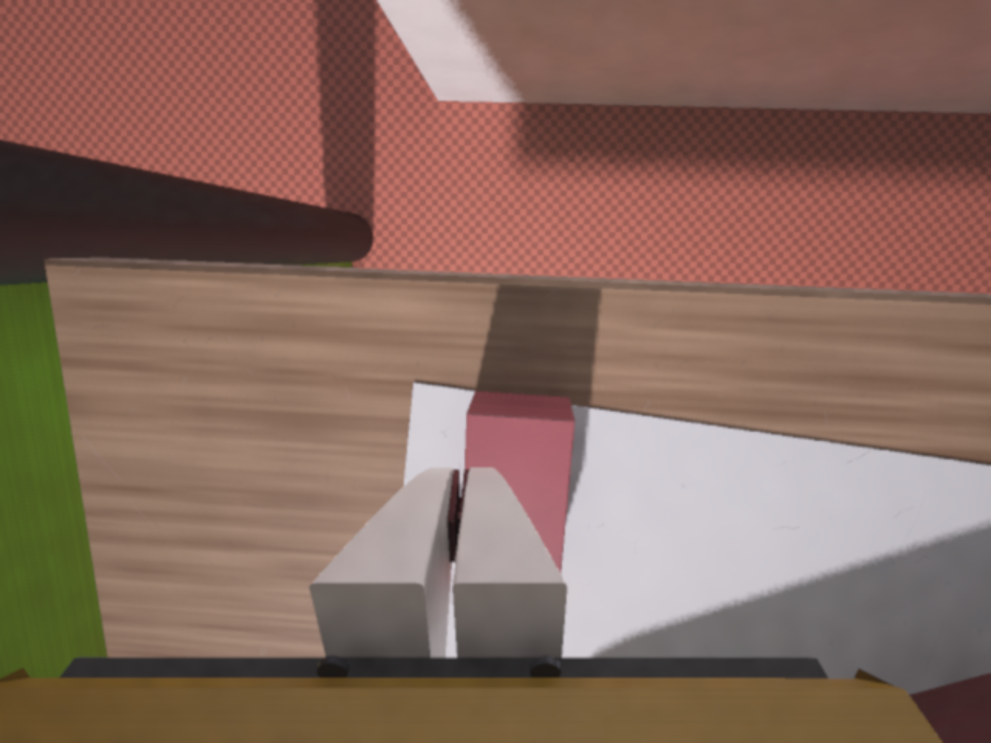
> I want to know the distance between the gripper fingertips and the block.
A: 2.4 cm B: 1.1 cm C: 0.5 cm D: 5.0 cm
A
> Does pixel (316, 308) lie left or right of the jaws?
A: right B: left
B
> Pixel (853, 585) sideways from the fingers: how far?
A: 13.3 cm to the left B: 13.3 cm to the right
B
> What would it take, sideways and vertically, for the arm to point at pixel (342, 386)?
A: 4.3 cm to the right, 0.5 cm up B: 4.3 cm to the left, 0.5 cm up
B
